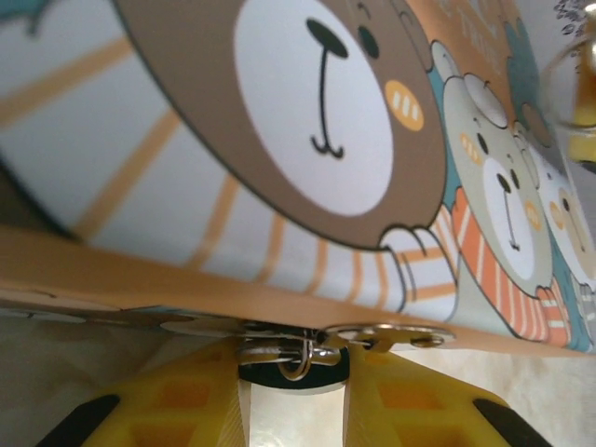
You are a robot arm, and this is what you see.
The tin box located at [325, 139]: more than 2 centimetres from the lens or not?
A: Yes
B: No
A
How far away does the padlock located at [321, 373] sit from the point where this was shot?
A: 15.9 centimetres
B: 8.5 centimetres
B
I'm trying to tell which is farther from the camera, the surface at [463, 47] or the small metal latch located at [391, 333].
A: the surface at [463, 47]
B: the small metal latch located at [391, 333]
A
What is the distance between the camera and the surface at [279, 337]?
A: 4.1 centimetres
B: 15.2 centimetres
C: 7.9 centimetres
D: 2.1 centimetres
C
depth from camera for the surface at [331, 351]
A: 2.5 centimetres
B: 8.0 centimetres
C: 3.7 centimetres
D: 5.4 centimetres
B
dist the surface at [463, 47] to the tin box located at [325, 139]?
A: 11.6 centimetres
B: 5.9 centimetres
B
